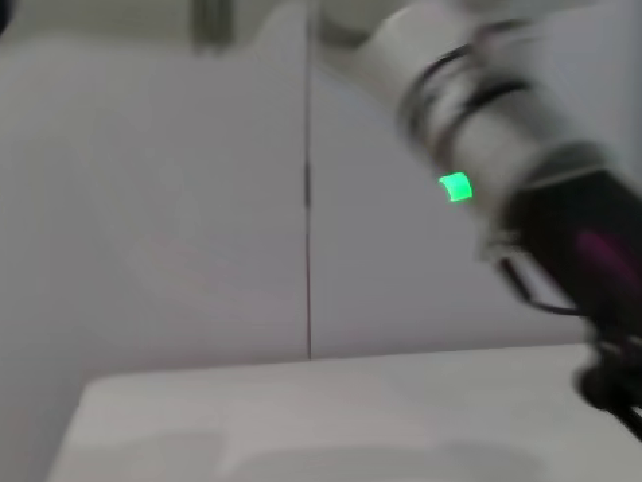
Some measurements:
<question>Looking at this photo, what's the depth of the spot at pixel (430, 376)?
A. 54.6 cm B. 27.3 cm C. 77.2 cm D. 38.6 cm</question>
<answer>C</answer>
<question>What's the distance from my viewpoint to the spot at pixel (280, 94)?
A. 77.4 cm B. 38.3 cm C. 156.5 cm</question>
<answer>A</answer>
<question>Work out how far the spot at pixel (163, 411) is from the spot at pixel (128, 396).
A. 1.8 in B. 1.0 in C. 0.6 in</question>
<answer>A</answer>
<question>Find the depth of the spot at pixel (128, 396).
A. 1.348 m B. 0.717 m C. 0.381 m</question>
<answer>B</answer>
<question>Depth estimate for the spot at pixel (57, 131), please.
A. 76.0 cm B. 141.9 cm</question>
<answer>A</answer>
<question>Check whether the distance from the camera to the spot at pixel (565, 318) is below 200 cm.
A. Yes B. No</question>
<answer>A</answer>
